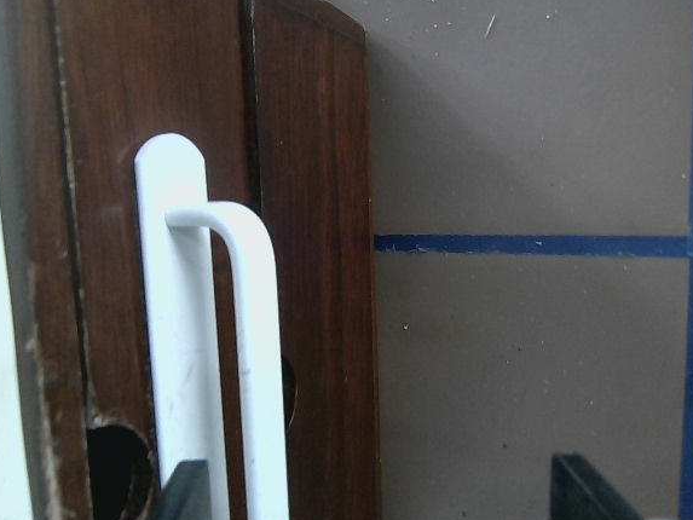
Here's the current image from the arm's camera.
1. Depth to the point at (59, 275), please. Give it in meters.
0.142 meters, roughly.
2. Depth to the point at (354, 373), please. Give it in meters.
0.292 meters, roughly.
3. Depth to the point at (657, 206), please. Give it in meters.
0.254 meters, roughly.
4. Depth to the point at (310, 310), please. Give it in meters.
0.252 meters, roughly.
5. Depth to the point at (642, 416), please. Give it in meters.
0.266 meters, roughly.
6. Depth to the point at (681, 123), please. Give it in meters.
0.247 meters, roughly.
